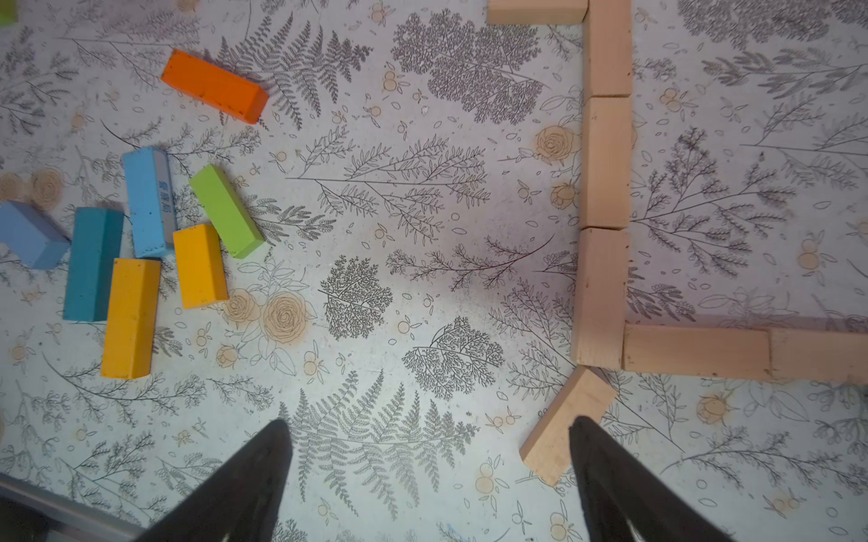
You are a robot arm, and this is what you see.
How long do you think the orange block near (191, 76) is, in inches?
Maybe 3.7 in.

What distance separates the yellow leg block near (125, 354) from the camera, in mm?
It's about 245 mm away.

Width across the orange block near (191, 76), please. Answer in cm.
I'd put it at 3.1 cm.

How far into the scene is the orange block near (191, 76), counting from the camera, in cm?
Around 26.1 cm.

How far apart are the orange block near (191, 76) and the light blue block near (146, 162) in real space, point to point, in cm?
My estimate is 7.9 cm.

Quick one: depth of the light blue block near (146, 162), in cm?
Around 25.9 cm.

